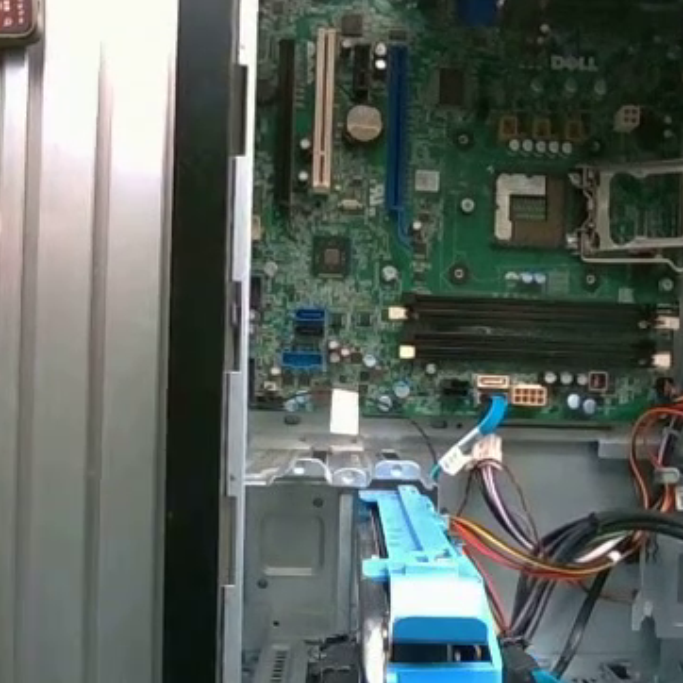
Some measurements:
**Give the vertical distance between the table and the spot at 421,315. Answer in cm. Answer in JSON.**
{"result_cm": 2.0}

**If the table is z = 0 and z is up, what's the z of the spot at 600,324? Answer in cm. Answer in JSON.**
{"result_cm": 1.8}

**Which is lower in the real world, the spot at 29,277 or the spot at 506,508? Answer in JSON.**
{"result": "spot at 29,277"}

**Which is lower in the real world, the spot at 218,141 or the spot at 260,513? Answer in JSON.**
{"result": "spot at 260,513"}

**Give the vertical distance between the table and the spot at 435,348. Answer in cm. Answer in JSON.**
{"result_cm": 1.9}

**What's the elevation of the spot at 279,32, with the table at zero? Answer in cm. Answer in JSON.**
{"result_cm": 1.5}

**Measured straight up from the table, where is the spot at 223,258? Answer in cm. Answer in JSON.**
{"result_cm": 17.2}

